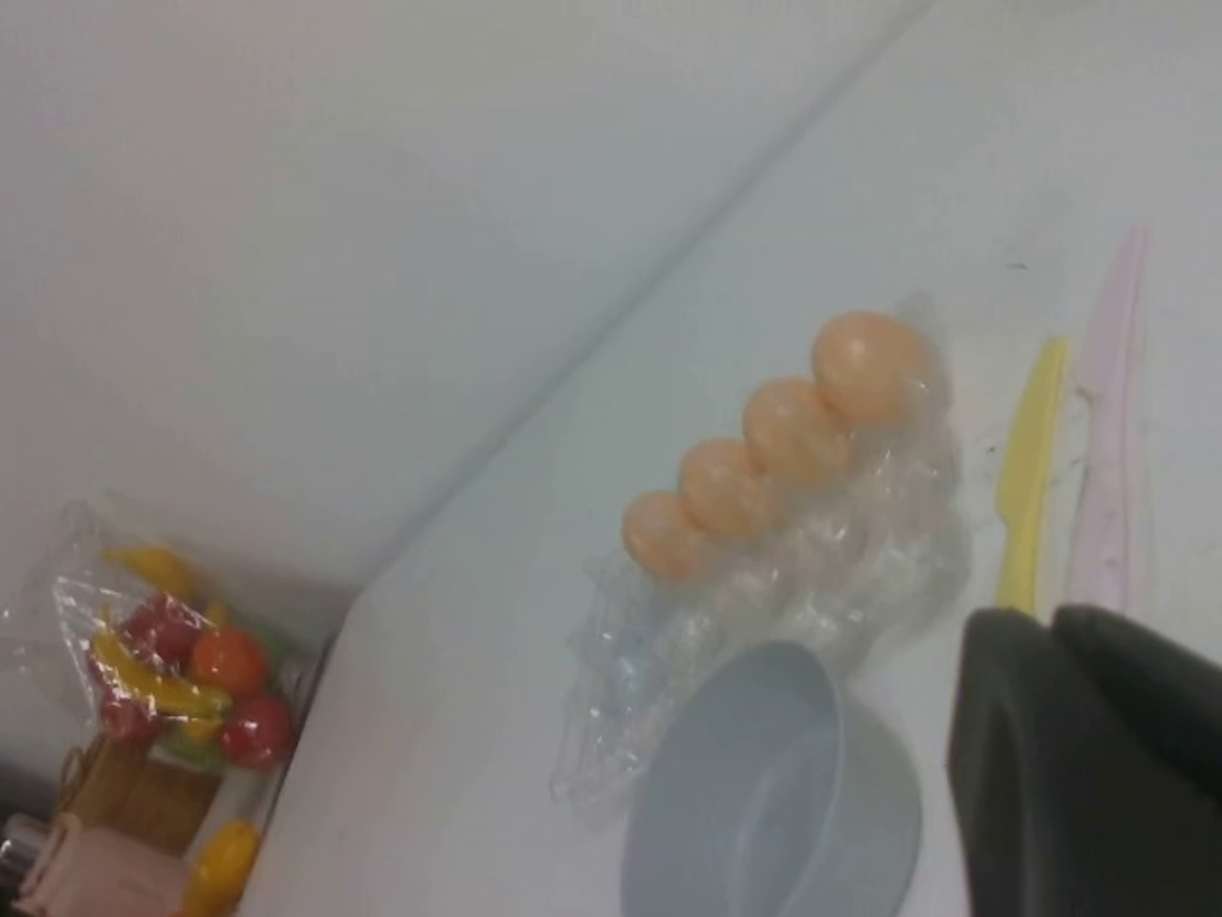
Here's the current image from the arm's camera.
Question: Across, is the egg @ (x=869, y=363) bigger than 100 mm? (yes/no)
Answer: No.

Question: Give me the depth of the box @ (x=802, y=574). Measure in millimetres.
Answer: 493

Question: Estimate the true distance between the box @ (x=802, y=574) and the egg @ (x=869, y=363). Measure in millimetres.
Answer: 95

